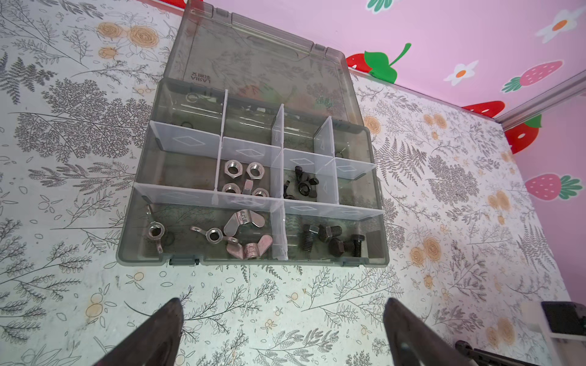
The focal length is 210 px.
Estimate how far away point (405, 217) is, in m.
0.360
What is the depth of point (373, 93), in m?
0.440
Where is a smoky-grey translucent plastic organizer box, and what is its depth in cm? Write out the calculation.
Pixel: (251, 116)
Endpoints: (147, 132), (369, 133)
Size in pixels = √((369 − 147)² + (133 − 132)²) = 222 px
Real size ≈ 30.5 cm
Depth = focal length × real size ÷ size in pixels = 210 × 30.5 ÷ 222 = 28.9 cm
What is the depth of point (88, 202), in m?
0.223
